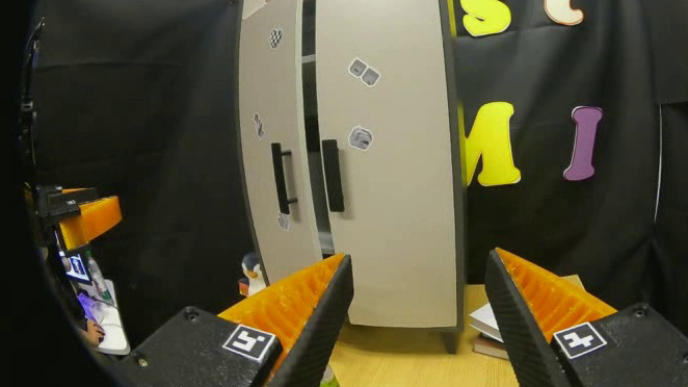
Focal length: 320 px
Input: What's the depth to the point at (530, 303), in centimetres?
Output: 9.4 centimetres.
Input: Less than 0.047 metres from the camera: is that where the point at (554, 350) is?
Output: no
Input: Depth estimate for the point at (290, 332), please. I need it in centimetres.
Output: 9.4 centimetres or so.
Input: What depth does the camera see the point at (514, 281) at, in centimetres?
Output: 10.9 centimetres from the camera.
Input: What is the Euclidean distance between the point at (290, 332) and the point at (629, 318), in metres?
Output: Around 0.110 metres.
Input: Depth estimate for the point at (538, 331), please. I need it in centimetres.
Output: 7.6 centimetres, roughly.
